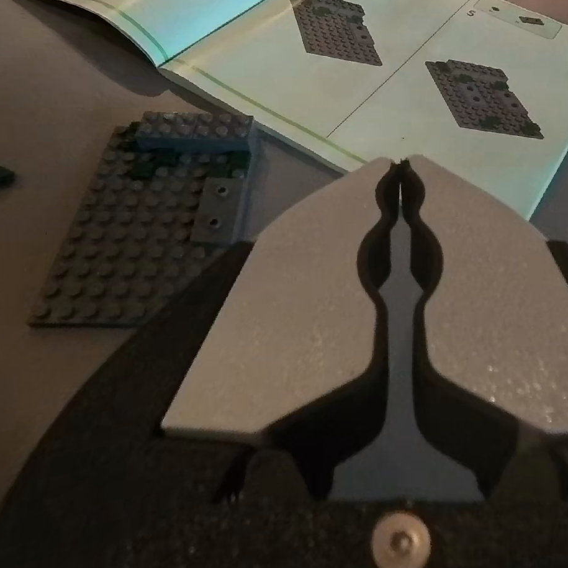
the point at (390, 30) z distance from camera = 0.27 m
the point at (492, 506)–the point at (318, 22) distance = 0.28 m
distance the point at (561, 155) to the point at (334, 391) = 0.20 m
